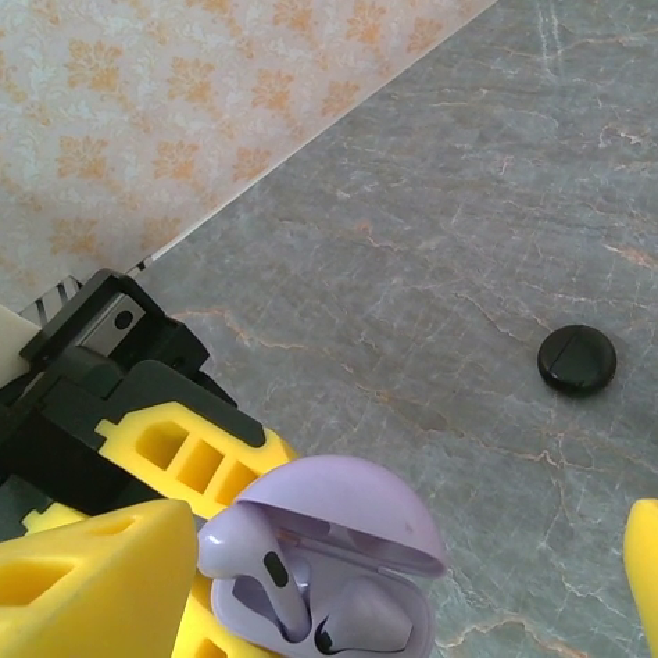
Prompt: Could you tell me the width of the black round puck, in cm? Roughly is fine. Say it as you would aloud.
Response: Five centimetres

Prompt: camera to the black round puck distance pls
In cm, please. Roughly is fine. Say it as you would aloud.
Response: Thirty-four centimetres

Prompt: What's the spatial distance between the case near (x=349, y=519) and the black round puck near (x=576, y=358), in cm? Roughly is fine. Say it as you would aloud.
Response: Twenty-six centimetres

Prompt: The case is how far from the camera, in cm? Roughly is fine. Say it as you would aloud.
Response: Eleven centimetres

